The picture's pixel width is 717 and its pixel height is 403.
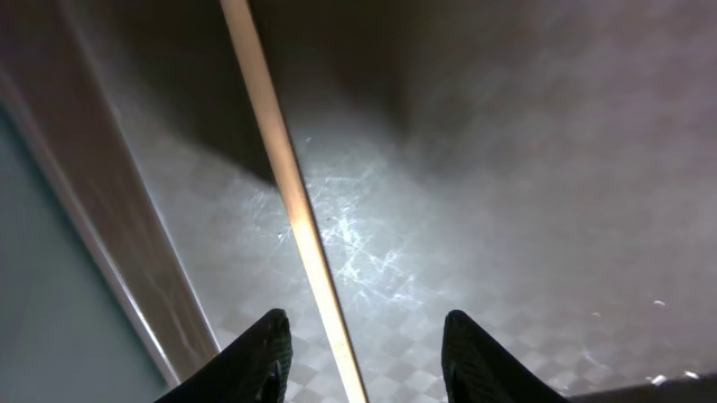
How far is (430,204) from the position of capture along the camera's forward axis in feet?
0.427

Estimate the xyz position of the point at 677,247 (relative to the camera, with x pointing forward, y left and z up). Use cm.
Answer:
(14.7, -12.9, -1.9)

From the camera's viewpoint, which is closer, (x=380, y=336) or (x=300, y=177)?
(x=300, y=177)

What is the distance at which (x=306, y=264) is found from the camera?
13.7 centimetres

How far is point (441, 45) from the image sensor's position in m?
0.106

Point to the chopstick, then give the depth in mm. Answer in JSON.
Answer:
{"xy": [291, 191], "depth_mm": 124}

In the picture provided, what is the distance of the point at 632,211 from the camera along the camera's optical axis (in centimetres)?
13.8

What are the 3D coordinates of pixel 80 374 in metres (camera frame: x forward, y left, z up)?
(0.125, 0.097, -0.060)

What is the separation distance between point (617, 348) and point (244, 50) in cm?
20.5

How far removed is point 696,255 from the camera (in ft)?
0.492

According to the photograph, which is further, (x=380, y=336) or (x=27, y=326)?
(x=380, y=336)

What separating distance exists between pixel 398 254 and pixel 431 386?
8.0cm

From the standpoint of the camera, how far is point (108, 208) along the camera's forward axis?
0.113 meters

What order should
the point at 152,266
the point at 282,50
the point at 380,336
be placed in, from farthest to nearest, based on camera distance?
the point at 380,336 > the point at 152,266 > the point at 282,50

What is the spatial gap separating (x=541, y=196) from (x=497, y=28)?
0.201ft

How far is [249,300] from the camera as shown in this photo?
143 millimetres

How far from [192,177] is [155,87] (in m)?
0.029

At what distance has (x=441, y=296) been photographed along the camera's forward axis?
0.150 metres
